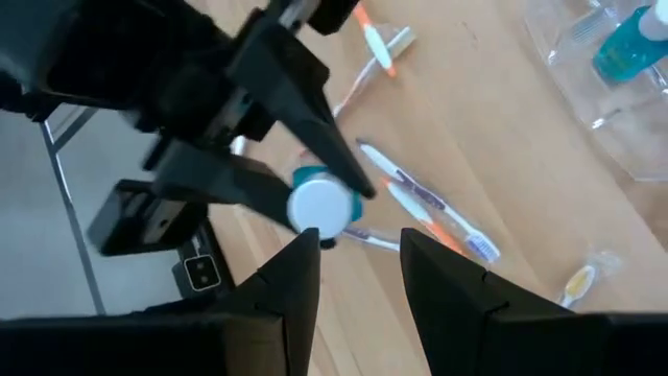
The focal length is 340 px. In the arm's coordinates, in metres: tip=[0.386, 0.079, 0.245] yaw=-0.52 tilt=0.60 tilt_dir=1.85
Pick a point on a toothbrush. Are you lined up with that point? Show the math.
Toothbrush: at (478, 241)
Spot straight below the gripper: (456, 215)
Offset right in the picture ~ 0.020 m
Offset up in the picture ~ -0.024 m
Picture right, in the arm's axes = (cos(yaw), sin(yaw)) = (cos(-0.52), sin(-0.52)) = (0.868, -0.497)
Picture up, in the arm's axes = (-sin(yaw), cos(yaw)) = (0.497, 0.868)
Move = offset right * picture right + offset up * picture up = 0.020 * (0.868, -0.497) + (-0.024) * (0.497, 0.868) = (0.005, -0.031) m
Goal = tip + move = (0.386, 0.079) + (0.005, -0.031) = (0.391, 0.048) m
Distance to move = sqrt(0.005**2 + (-0.031)**2) = 0.031 m
Lined up (within 0.02 m)? 0.031 >= 0.02, so no
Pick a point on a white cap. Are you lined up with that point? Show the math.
White cap: at (320, 198)
Spot straight below the gripper: (456, 215)
Offset right in the picture ~ -0.020 m
Offset up in the picture ~ 0.015 m
Picture right, in the arm's axes = (cos(yaw), sin(yaw)) = (cos(-0.52), sin(-0.52)) = (0.868, -0.497)
Picture up, in the arm's axes = (-sin(yaw), cos(yaw)) = (0.497, 0.868)
Move = offset right * picture right + offset up * picture up = -0.020 * (0.868, -0.497) + 0.015 * (0.497, 0.868) = (-0.010, 0.023) m
Goal = tip + move = (0.386, 0.079) + (-0.010, 0.023) = (0.376, 0.102) m
Distance to move = sqrt((-0.010)**2 + 0.023**2) = 0.025 m
Lined up (within 0.02 m)? 0.025 >= 0.02, so no
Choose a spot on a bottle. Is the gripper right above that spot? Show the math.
Bottle: at (634, 47)
Spot straight below the gripper: (456, 215)
Offset right in the picture ~ 0.127 m
Offset up in the picture ~ 0.122 m
Picture right, in the arm's axes = (cos(yaw), sin(yaw)) = (cos(-0.52), sin(-0.52)) = (0.868, -0.497)
Picture up, in the arm's axes = (-sin(yaw), cos(yaw)) = (0.497, 0.868)
Move = offset right * picture right + offset up * picture up = 0.127 * (0.868, -0.497) + 0.122 * (0.497, 0.868) = (0.171, 0.043) m
Goal = tip + move = (0.386, 0.079) + (0.171, 0.043) = (0.557, 0.122) m
Distance to move = sqrt(0.171**2 + 0.043**2) = 0.176 m
Lined up (within 0.02 m)? 0.176 >= 0.02, so no
